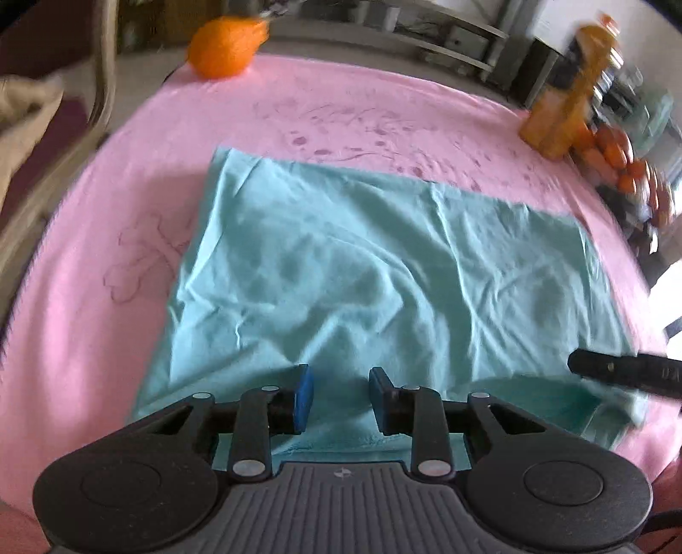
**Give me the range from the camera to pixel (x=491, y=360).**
About 18.7 cm

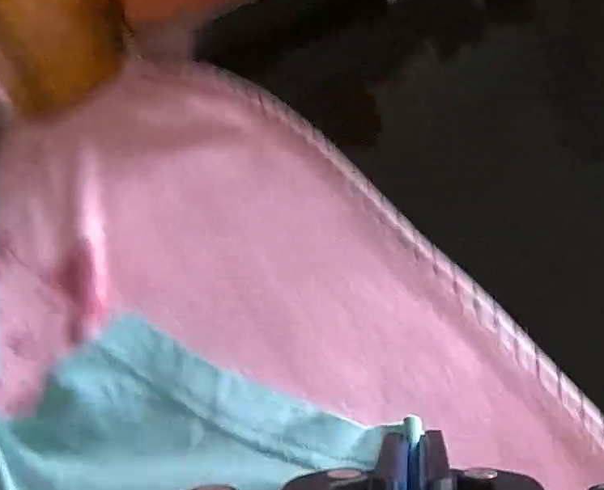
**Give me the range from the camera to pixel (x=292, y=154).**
About 25.6 cm

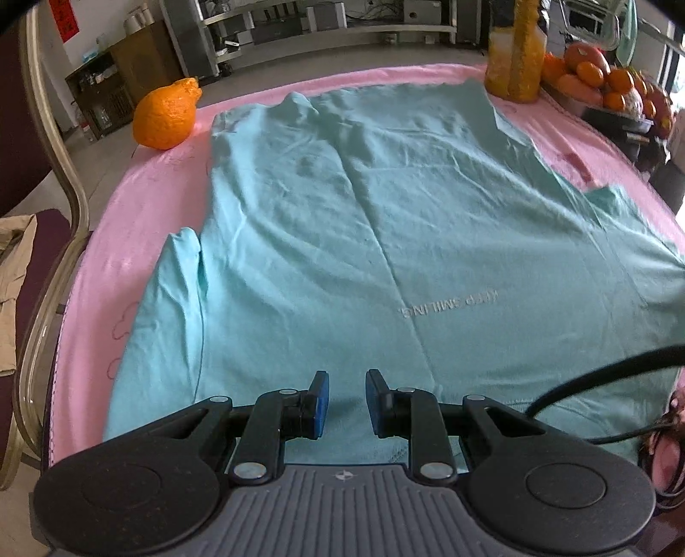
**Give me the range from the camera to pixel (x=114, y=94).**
About 138.0 cm

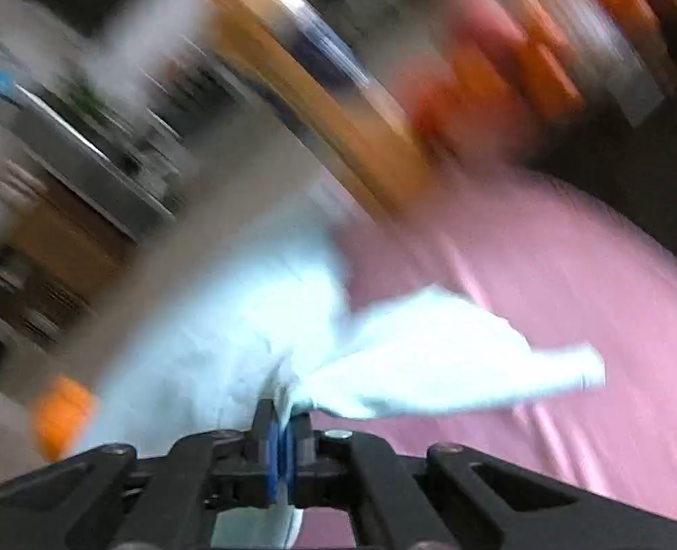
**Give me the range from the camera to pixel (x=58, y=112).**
About 202.5 cm

